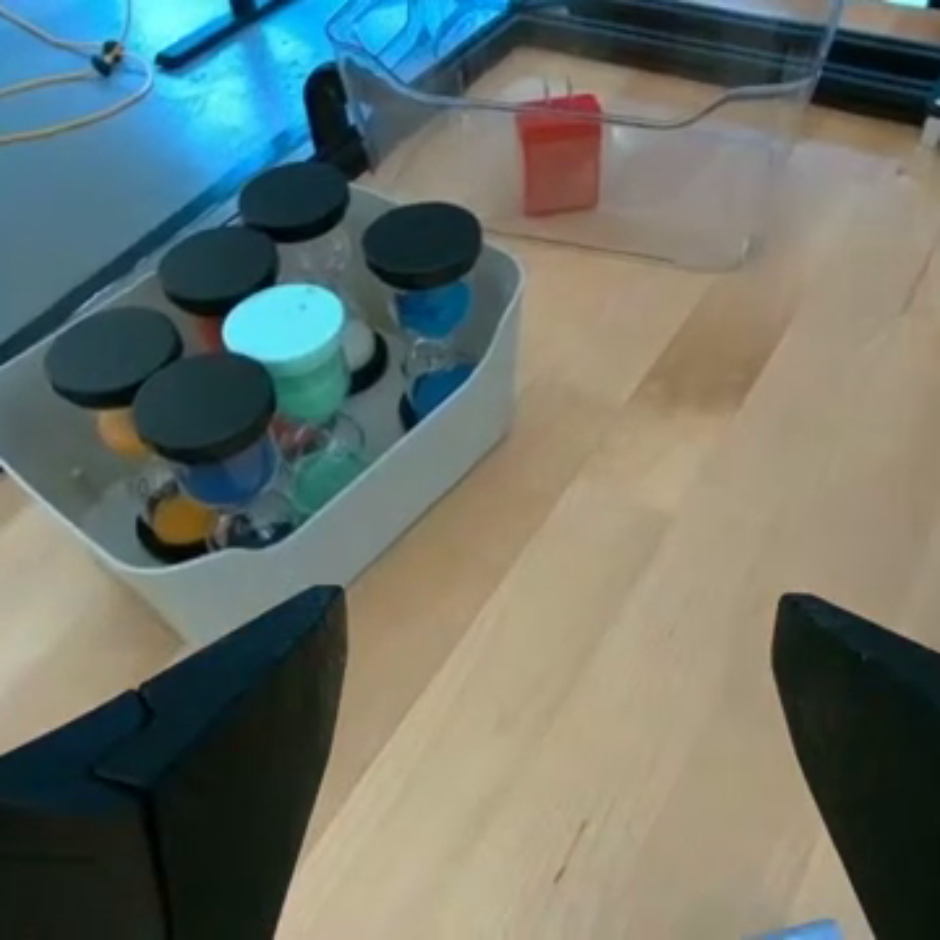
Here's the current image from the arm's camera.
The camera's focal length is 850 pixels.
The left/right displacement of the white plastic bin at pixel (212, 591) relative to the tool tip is 0.098 m left.
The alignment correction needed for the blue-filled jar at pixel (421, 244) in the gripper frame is 0.033 m left and 0.029 m up.
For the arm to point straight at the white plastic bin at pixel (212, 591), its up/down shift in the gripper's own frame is 0.075 m down.
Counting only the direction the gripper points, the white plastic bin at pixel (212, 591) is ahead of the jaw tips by 0.152 m.
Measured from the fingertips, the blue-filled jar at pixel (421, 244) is 0.244 m away.
